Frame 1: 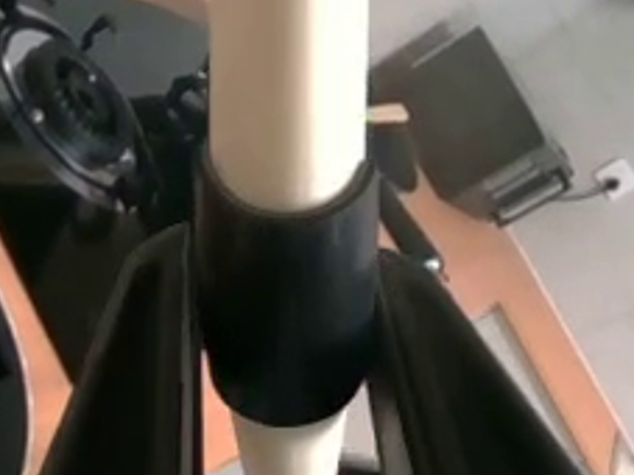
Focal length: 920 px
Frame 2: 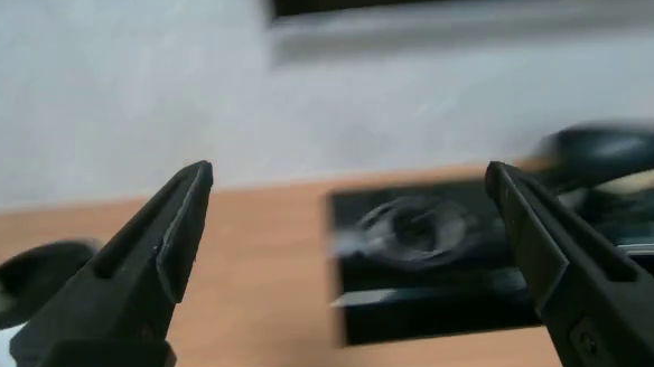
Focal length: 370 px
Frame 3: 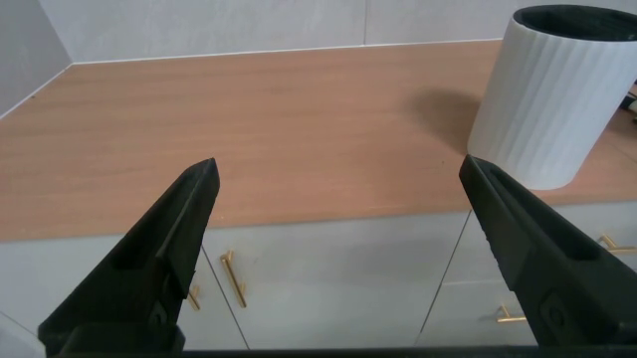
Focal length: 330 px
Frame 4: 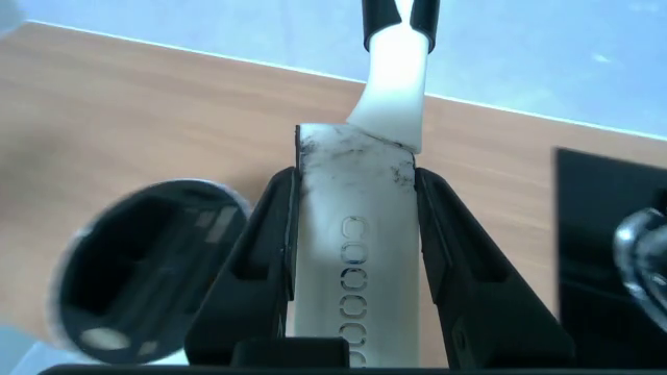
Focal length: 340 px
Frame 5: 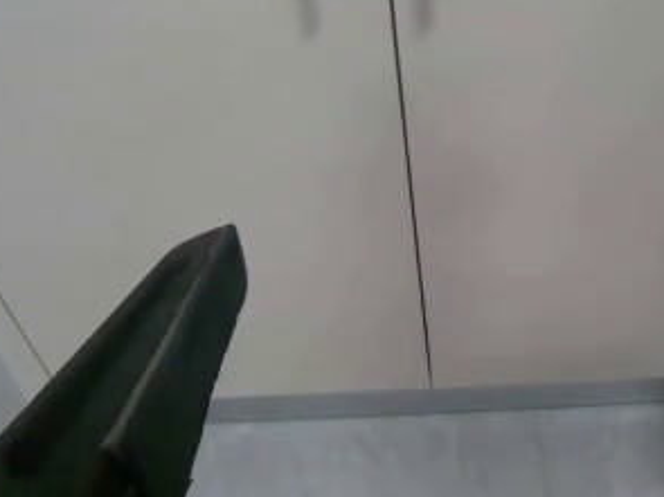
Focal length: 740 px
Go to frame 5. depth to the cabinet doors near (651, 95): 1.8 ft
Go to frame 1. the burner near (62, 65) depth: 2.5 ft
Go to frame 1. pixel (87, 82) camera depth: 2.6 ft
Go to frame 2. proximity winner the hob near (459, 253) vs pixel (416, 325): pixel (416, 325)
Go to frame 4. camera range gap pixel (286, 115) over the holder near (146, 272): 1.3 ft
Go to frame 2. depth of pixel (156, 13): 2.4 ft
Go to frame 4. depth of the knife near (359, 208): 0.4 ft
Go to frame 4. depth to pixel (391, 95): 0.4 ft
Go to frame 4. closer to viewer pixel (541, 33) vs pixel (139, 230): pixel (139, 230)
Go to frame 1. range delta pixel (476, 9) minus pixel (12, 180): 3.7 ft
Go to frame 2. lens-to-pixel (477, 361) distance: 1.7 ft
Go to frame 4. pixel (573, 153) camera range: 1.8 ft
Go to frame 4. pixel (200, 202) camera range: 1.0 ft
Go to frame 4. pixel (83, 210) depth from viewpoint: 1.8 ft
